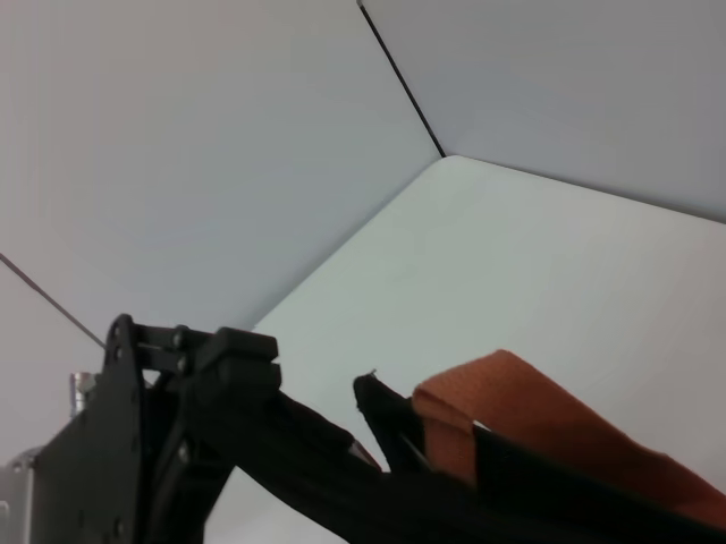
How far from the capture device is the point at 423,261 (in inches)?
24.84

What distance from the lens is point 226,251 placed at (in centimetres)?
70.2

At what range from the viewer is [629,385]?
429 millimetres

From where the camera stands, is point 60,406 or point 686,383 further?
point 60,406

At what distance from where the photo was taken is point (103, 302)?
655mm

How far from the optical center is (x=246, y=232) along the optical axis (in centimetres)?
70.7

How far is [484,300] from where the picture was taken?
21.68 inches

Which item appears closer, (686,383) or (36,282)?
(686,383)

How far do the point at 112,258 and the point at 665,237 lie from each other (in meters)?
0.477

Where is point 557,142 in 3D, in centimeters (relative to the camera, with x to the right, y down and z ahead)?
(15.4, -10.9, 57.1)

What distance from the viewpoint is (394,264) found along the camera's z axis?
652mm

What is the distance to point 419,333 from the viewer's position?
564 mm

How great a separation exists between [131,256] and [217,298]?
0.328 feet

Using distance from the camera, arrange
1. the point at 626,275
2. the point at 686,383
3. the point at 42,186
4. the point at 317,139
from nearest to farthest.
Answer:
the point at 686,383 < the point at 626,275 < the point at 42,186 < the point at 317,139

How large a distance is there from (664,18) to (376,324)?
0.326 metres

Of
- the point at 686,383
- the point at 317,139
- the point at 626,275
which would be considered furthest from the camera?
the point at 317,139

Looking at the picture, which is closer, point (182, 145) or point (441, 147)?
point (182, 145)

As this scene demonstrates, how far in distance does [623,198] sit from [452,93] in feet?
0.635

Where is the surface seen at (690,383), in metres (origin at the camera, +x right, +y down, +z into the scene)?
(0.188, 0.065, 0.409)

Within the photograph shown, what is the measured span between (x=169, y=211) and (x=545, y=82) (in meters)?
0.361

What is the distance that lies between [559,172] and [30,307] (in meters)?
0.487

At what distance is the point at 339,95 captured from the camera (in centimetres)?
71.0

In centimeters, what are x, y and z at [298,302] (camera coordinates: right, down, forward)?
(-7.3, 2.9, 69.5)
